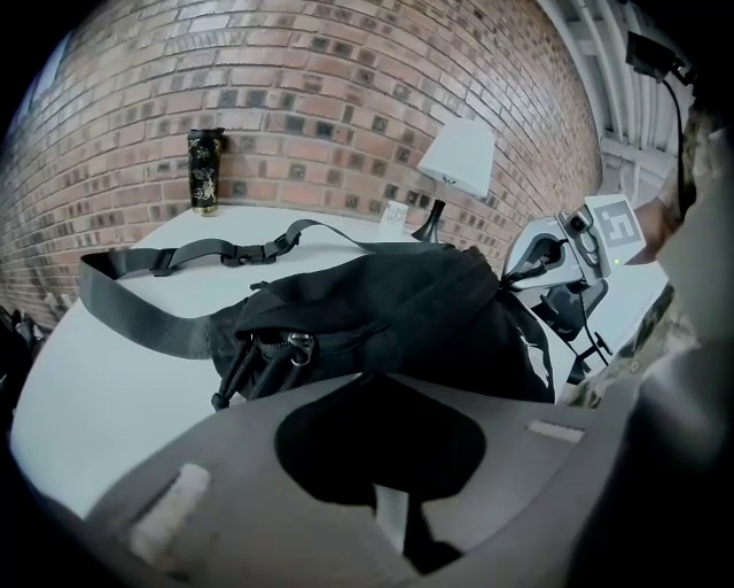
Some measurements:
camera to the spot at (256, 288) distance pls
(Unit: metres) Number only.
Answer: 0.145
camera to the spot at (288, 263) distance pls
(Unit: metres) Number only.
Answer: 0.222
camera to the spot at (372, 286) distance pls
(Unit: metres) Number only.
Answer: 0.156
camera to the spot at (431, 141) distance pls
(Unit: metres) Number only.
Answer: 0.438
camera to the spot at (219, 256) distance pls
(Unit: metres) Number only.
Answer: 0.187
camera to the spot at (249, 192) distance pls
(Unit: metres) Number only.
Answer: 0.382
